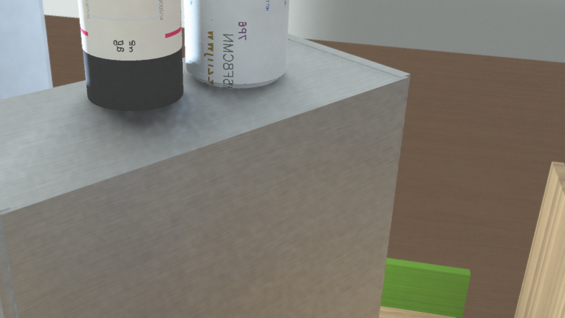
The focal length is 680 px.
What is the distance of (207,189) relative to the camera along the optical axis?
0.479 m

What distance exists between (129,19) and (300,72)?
0.178 meters

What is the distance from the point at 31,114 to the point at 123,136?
8.1 centimetres

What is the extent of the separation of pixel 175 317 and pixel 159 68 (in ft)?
0.612

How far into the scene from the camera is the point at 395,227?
2782 millimetres

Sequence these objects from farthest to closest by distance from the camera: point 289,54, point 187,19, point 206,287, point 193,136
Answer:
point 289,54
point 187,19
point 206,287
point 193,136

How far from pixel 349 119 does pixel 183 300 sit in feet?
0.656

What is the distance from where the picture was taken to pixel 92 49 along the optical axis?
19.65 inches

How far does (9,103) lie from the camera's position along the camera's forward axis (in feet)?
1.694

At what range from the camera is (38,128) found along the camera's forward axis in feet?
1.565

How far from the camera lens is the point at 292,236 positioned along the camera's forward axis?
1.866ft

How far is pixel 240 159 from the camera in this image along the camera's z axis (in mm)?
492

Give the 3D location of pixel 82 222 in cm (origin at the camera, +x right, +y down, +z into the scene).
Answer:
(-12.2, 3.9, 41.4)

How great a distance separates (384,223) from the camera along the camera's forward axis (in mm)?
667

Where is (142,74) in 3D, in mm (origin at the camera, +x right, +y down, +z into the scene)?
(-104, -62, 501)

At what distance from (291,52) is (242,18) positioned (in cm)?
13.3

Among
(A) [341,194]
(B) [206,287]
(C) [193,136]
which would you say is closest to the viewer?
(C) [193,136]

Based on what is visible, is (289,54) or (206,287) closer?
(206,287)

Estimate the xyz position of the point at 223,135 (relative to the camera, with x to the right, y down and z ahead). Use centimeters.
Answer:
(-4.2, -1.7, 47.9)

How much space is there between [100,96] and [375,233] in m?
0.300

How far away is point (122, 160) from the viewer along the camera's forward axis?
0.438 meters

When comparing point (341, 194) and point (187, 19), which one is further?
point (341, 194)
